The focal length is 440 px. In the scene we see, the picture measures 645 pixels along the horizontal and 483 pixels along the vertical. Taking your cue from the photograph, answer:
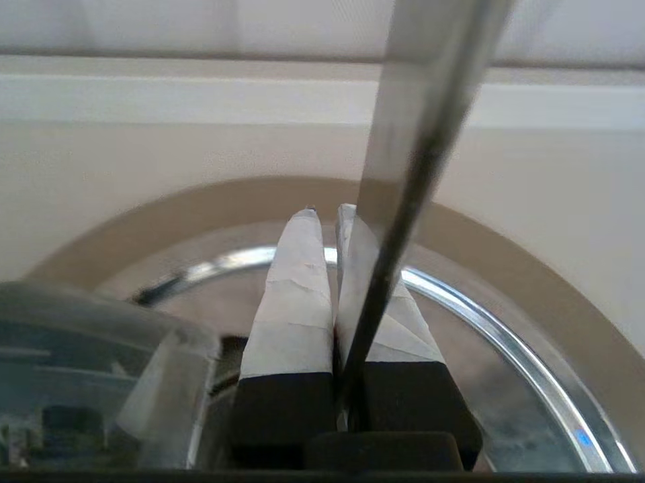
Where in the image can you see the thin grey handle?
(416,167)

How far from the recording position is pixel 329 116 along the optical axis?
24.9cm

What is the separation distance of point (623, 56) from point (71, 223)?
0.316 m

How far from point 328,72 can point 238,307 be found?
0.446 ft

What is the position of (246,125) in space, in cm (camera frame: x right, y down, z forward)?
(-4.3, -6.6, 24.6)

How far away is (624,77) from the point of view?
0.255m

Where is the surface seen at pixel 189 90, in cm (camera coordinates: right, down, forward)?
(-7.2, -8.1, 23.1)

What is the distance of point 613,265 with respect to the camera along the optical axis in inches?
8.97

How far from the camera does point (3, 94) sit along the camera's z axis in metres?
0.222

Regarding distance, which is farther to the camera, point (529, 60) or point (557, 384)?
point (529, 60)

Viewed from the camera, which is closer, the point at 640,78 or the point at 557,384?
the point at 557,384

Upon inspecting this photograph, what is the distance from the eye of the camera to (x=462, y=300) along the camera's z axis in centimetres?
20.3

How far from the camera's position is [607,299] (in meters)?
0.218

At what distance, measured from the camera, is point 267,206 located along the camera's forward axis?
0.215m

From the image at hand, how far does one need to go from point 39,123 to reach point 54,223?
69 mm

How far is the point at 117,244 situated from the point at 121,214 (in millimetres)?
17

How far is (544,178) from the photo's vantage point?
0.250 metres
